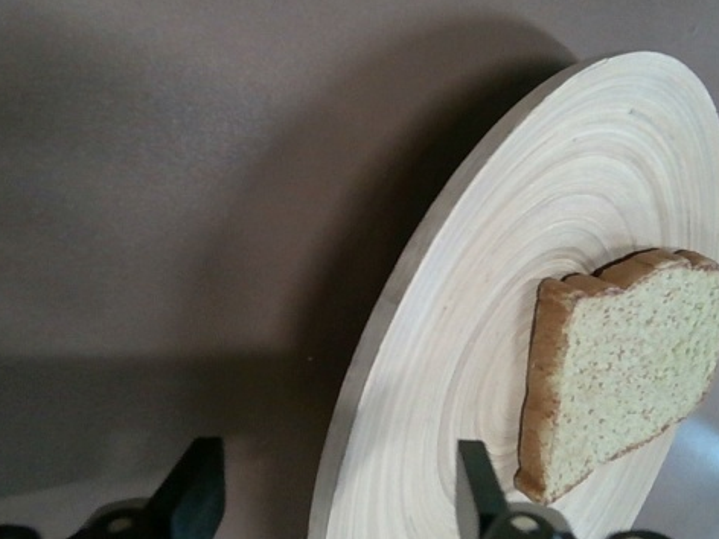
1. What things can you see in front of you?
Bread, a round board, gripper fingers
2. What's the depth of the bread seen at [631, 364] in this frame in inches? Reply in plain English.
The bread seen at [631, 364] sits about 12 in away.
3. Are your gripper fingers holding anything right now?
No, there is nothing held between my gripper fingers.
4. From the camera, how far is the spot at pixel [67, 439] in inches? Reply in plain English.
Depth: 6 in.
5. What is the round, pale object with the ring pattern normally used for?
Serving or holding food
